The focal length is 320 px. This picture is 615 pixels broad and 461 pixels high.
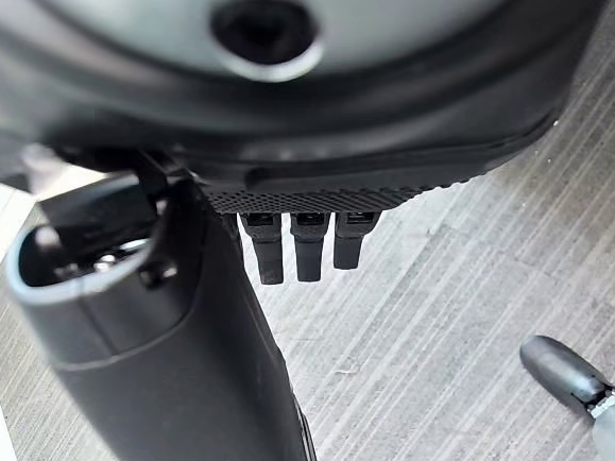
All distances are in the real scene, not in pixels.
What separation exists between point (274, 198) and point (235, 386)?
0.155 ft

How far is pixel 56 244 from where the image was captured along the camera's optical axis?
0.052m

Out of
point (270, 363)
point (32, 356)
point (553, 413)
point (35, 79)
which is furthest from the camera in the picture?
point (32, 356)

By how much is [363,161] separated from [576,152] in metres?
0.693

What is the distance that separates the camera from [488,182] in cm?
62.6

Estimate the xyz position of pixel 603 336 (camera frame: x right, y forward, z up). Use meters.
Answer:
(0.470, 0.516, -0.168)

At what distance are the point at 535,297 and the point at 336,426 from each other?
1.534ft

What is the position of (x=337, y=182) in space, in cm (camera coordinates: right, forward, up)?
(0.7, 7.8, 1.2)

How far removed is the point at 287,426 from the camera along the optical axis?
2.99 inches

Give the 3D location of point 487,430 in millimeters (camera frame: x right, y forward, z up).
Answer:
(313, 562, -351)

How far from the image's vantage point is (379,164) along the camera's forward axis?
0.230 feet

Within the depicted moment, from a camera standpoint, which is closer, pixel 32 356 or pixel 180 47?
pixel 180 47

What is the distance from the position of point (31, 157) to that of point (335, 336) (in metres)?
0.721

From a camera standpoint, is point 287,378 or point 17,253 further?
point 287,378

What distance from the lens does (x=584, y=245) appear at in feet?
1.790

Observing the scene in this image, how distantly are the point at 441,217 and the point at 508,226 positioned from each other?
11.3 cm

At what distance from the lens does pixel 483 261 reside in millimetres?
604

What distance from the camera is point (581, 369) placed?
51.3cm

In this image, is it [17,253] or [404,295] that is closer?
[17,253]

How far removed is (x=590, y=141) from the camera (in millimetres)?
569

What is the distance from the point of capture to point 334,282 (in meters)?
0.743

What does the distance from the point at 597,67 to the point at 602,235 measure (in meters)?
0.302

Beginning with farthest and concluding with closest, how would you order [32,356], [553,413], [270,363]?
[32,356], [553,413], [270,363]
